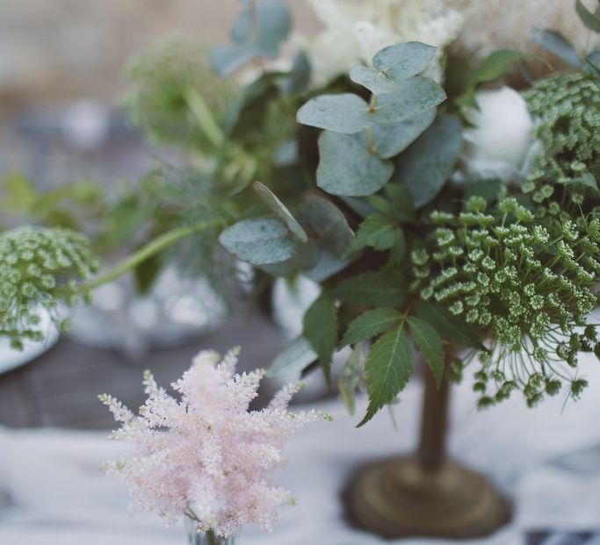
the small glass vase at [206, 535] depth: 53 cm
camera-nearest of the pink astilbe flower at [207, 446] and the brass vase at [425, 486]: the pink astilbe flower
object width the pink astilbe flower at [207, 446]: 11 cm
